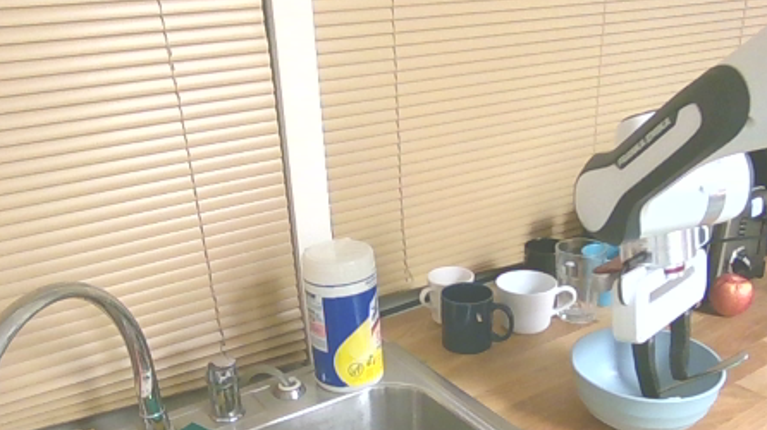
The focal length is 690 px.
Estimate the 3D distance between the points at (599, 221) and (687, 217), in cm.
8.8
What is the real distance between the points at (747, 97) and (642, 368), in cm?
39.7
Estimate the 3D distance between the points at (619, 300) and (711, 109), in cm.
28.5
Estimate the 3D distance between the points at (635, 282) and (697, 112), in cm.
25.8
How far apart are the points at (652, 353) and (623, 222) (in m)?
0.216
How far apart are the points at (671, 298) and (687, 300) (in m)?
0.045
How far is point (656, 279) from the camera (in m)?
0.802
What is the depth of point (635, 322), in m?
0.780
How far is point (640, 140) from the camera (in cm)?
63.1
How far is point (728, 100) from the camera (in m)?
0.534
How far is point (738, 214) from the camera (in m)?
0.716
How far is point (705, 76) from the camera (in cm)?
55.3
